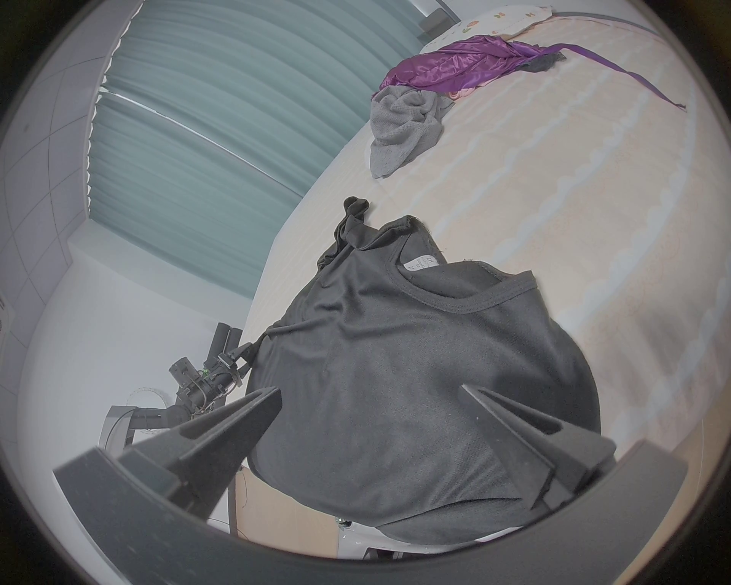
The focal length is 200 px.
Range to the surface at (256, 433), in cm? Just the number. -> 6.7
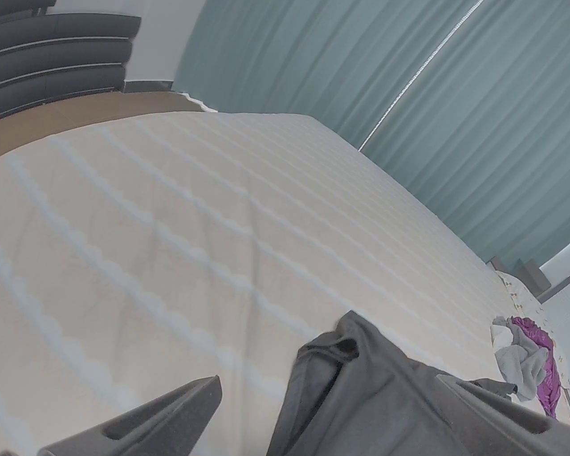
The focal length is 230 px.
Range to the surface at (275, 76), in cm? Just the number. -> 151.6
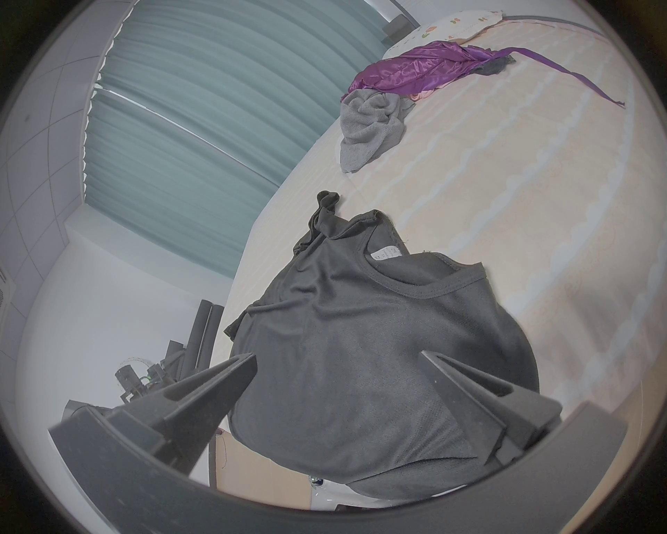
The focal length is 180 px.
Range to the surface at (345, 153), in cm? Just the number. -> 38.5
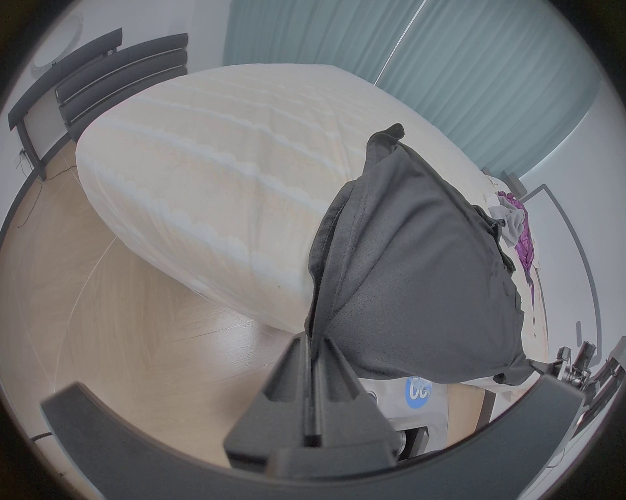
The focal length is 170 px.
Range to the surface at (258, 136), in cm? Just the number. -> 18.0
